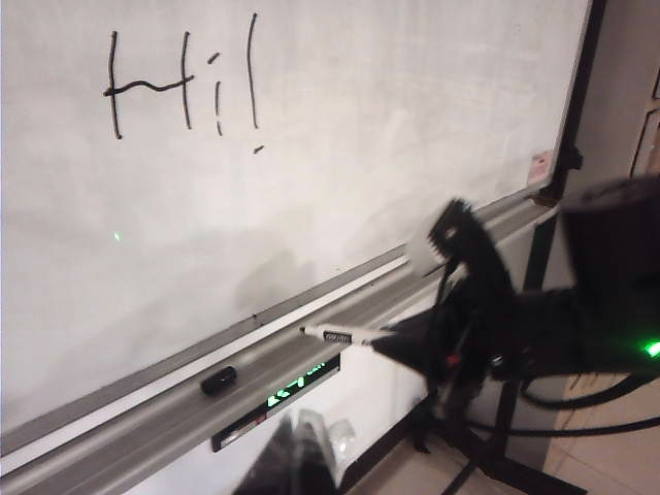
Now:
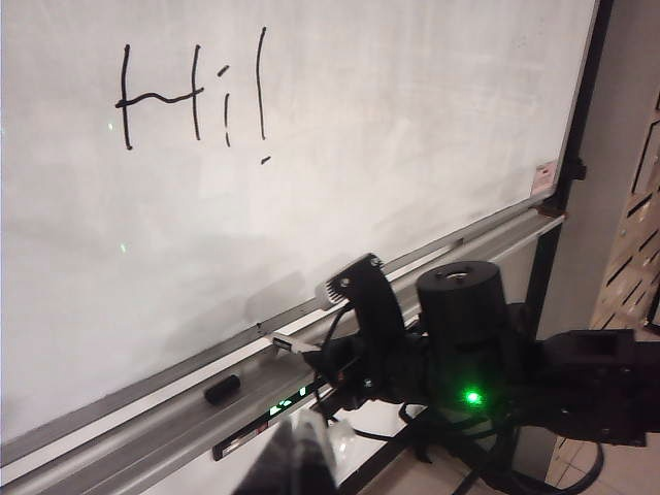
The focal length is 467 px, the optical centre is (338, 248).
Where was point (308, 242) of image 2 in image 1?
[303, 233]
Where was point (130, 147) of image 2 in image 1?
[120, 137]
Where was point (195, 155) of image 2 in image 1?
[186, 144]
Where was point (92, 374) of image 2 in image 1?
[86, 366]
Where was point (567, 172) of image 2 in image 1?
[564, 162]
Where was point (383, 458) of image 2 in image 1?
[381, 449]
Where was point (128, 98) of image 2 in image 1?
[116, 86]
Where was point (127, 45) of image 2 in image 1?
[114, 32]
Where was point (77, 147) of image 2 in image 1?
[67, 137]
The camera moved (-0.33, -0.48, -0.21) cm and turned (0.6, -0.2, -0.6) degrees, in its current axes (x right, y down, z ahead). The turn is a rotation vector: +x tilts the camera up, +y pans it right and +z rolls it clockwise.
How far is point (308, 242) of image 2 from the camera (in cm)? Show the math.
Same point in image 1: (303, 233)
Lens distortion: small
With the camera's turn undone = (303, 233) rotated by (-0.6, 0.2, 0.6) degrees = (305, 238)
Disparity in y = 238 - 242 = -4 px, too small to triangulate
Depth ≈ 51.8 cm
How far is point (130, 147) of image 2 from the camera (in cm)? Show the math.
Same point in image 1: (120, 137)
Lens distortion: small
With the camera's turn undone = (120, 137) rotated by (-0.6, 0.2, 0.6) degrees = (124, 140)
Disparity in y = 140 - 147 = -7 px, too small to triangulate
Depth ≈ 34.1 cm
